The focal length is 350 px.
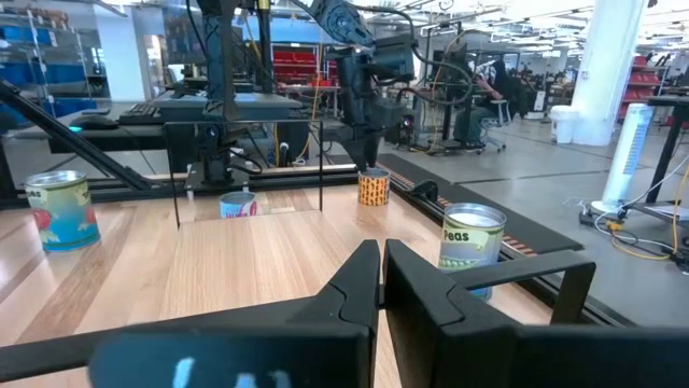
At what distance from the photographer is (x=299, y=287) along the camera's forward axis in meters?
0.387

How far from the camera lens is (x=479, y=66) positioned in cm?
486.5

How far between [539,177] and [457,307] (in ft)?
14.961

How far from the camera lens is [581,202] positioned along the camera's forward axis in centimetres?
330.6

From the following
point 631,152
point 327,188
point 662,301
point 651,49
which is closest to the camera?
point 327,188

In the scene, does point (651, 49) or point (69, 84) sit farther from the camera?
point (651, 49)

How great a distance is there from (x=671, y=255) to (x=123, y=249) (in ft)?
10.457

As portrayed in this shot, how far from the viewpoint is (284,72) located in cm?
448.2

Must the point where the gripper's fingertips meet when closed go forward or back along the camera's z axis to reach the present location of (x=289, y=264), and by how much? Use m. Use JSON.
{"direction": "forward", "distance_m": 0.318}

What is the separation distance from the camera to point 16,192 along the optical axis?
0.640m

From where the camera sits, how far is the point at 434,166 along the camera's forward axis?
443.5 cm

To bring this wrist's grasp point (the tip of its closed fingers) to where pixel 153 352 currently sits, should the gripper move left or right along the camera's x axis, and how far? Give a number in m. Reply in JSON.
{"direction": "left", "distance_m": 0.031}

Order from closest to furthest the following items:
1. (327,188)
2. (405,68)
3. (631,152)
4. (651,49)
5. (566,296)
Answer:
(566,296), (405,68), (327,188), (631,152), (651,49)

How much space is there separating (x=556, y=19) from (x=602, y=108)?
1.363 meters

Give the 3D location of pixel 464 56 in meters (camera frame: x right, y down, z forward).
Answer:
(1.642, -1.975, 4.919)

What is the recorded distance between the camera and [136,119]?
1.139 metres

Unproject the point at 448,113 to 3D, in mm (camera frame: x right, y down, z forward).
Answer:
(1445, -1196, 5044)

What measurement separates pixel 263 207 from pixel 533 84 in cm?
542.0

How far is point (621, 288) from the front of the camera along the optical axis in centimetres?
202.7

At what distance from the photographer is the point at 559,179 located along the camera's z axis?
398.7 centimetres

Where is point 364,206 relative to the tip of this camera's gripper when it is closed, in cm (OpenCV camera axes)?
(2.2, 0.0, 58.3)

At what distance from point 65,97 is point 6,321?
4929mm

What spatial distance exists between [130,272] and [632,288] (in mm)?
2546

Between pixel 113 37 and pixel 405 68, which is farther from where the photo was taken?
pixel 113 37

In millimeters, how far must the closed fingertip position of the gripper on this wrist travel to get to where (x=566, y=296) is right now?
330

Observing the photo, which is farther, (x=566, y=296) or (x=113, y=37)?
(x=113, y=37)

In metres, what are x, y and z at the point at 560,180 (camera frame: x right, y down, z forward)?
(2.404, -0.185, 3.945)
